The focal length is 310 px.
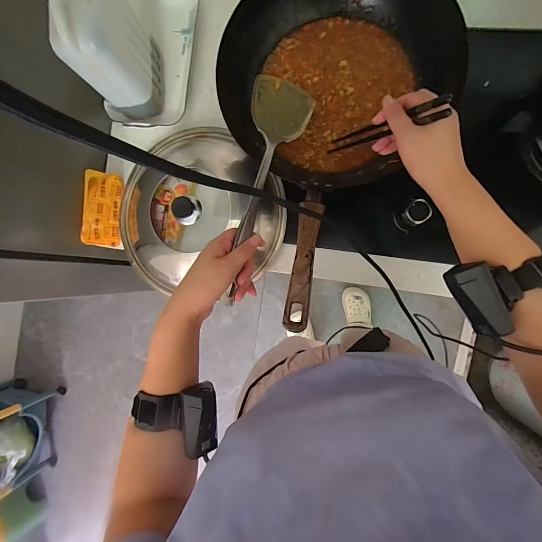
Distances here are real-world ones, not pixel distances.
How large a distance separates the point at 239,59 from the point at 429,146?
33.8cm

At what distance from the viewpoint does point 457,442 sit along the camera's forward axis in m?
0.233

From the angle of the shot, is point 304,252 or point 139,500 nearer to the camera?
point 139,500

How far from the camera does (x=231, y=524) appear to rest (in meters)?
0.224

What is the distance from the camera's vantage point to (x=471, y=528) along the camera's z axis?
184mm

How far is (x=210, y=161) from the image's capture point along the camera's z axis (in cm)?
70.4

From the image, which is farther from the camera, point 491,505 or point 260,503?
point 260,503

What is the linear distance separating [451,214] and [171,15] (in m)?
0.684

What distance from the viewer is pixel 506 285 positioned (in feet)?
0.921

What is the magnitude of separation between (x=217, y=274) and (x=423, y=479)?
0.241 m

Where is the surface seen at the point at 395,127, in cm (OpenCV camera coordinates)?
(13.4, -15.5, 33.1)

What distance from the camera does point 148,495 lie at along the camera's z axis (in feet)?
0.963

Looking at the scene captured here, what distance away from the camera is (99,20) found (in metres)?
0.444

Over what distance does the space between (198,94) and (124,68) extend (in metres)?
0.159

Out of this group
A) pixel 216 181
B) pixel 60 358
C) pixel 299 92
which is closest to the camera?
pixel 216 181

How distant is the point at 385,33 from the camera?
0.487 meters

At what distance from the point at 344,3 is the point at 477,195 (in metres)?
0.410

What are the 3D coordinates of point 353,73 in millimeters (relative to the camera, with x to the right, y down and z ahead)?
(133, -320, 498)

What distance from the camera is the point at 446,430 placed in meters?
0.245

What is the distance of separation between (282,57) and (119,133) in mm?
410

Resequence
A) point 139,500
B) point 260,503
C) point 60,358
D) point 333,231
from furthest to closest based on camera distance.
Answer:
point 60,358 → point 333,231 → point 139,500 → point 260,503

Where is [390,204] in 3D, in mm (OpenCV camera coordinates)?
(298, -166, 765)

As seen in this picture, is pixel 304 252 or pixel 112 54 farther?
pixel 112 54
